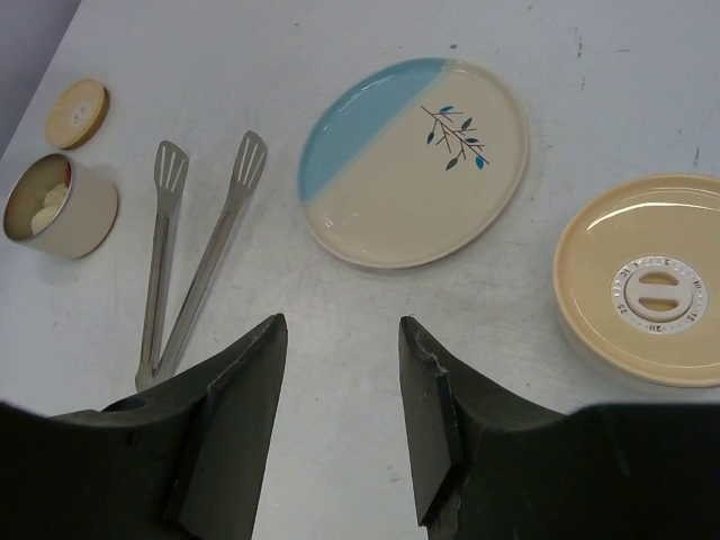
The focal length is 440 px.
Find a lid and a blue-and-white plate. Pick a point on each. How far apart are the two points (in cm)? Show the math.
Lid: at (636, 267), depth ≈ 23.6 cm
Blue-and-white plate: at (413, 160), depth ≈ 38.6 cm
Gap across the image ≈ 14.1 cm
Depth gap = 38.6 - 23.6 = 15.0 cm
Straight-line distance = √(gap across the image² + depth gap²) = √(14.1² + 15.0²) = 20.6 cm
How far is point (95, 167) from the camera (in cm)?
59.0
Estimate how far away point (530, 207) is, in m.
0.339
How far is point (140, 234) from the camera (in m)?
0.509
